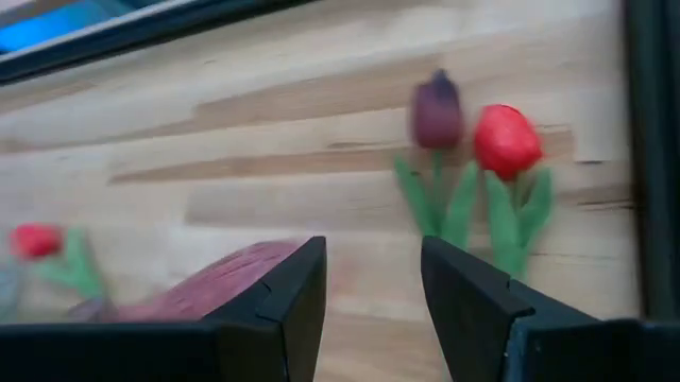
> Is the strip of image to the left of the green leaf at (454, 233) narrower than the strip to its right?
(A) yes
(B) no
B
> Looking through the wrist camera, on which side of the gripper would you find the green leaf: right or left?
(A) left
(B) right
B
